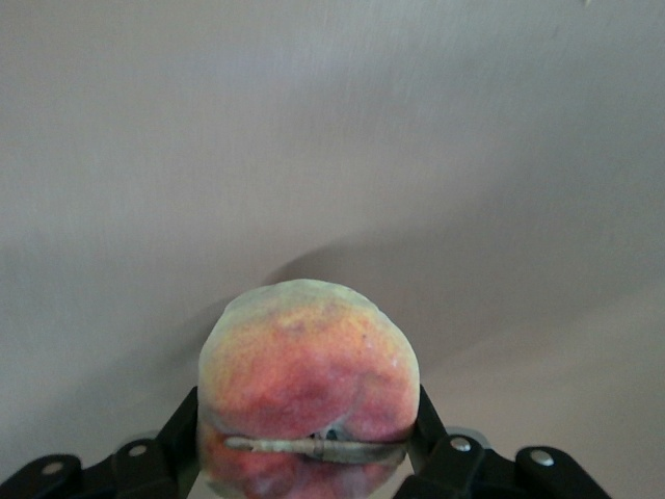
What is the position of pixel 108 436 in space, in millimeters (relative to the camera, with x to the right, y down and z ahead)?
(-98, 80, 173)

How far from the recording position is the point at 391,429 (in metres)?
0.114

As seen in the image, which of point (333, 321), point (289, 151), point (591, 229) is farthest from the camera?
point (591, 229)

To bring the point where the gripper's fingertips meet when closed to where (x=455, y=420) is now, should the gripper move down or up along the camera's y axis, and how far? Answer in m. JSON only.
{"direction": "down", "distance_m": 0.026}

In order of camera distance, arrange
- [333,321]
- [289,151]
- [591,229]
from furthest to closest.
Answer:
[591,229]
[289,151]
[333,321]

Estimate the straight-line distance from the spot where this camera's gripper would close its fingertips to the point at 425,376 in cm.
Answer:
6.2

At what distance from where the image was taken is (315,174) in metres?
0.161

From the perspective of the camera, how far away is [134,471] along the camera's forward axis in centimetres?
9.9

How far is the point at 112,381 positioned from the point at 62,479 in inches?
2.92

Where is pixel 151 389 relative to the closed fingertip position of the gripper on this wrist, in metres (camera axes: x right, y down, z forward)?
(-0.068, -0.001, 0.007)

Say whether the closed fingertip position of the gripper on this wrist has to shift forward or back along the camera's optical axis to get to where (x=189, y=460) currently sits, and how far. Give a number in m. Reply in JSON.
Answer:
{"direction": "back", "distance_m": 0.036}

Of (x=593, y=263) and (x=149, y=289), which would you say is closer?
(x=149, y=289)

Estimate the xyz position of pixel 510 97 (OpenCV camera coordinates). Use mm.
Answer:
(74, -65, 169)

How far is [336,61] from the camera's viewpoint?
0.153m

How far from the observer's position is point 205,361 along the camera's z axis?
115 mm

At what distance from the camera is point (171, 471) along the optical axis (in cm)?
11.2

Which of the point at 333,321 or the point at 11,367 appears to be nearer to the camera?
the point at 333,321

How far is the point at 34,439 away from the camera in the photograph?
168 mm

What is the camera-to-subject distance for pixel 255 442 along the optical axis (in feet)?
0.351

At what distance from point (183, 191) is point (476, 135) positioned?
122 millimetres

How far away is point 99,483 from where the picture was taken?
101 millimetres

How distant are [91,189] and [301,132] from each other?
81 millimetres

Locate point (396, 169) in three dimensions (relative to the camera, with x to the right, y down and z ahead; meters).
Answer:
(0.026, -0.034, 0.167)

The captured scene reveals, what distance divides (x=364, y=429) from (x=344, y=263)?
0.246 feet

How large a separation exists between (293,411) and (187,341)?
80 mm

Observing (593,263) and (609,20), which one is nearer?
(609,20)

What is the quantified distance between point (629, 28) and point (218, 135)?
0.178 metres
